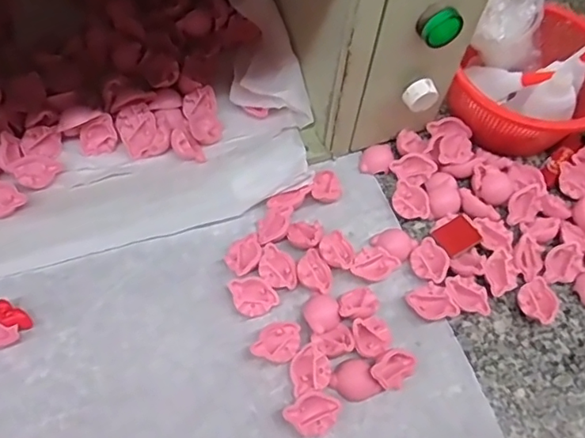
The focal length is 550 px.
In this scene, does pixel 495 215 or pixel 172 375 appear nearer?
pixel 172 375

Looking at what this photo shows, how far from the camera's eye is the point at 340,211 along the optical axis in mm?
463

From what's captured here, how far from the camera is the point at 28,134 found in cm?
43.4

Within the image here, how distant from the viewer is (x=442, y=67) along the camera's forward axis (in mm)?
430

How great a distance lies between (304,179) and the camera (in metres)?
0.442

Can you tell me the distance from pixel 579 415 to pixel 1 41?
56.3 centimetres

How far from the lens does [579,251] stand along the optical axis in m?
0.438

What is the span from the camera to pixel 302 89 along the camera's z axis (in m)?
0.470

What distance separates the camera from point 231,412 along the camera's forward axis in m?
0.374

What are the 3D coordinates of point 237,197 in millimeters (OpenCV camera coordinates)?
(-46, -18, 452)

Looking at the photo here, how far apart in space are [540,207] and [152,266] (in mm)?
322

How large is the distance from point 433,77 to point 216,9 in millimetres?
210

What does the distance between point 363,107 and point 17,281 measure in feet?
0.993

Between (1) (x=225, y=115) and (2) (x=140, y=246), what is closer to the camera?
(2) (x=140, y=246)

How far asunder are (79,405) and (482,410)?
28.0 centimetres

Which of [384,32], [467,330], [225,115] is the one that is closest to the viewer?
[384,32]

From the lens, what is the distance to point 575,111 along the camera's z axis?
0.472 m

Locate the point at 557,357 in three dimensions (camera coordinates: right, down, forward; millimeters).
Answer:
(198, 104, 413)

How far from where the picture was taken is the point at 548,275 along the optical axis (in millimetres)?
441

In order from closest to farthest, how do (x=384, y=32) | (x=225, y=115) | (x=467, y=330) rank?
(x=384, y=32), (x=467, y=330), (x=225, y=115)

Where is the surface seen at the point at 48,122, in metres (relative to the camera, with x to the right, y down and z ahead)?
(-0.195, -0.078, 0.432)

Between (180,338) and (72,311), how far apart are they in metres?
0.083
